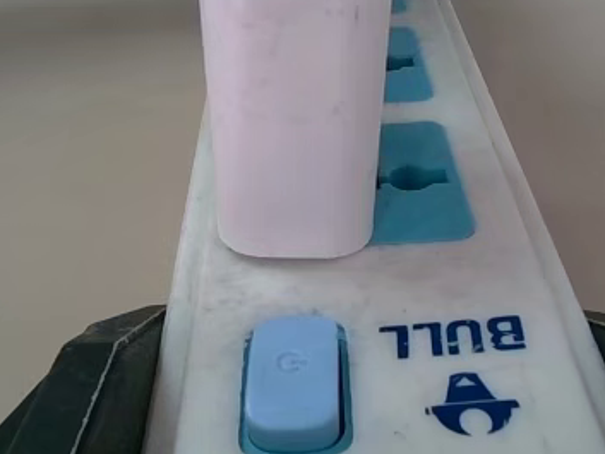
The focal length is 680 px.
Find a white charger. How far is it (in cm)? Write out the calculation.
Position in the image: (292, 60)
Edge pixels: (204, 56), (386, 56)
Span in the image = 386 − 204 = 182 px
Physical span ≈ 2.2 cm
Depth = focal length × physical span / span in the image = 680 × 2.2 / 182 = 8.2 cm
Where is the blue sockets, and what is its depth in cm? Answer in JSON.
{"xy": [425, 182], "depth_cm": 10.8}
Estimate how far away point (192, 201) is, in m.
0.108
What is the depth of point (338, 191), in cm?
8.8
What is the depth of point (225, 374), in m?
0.081
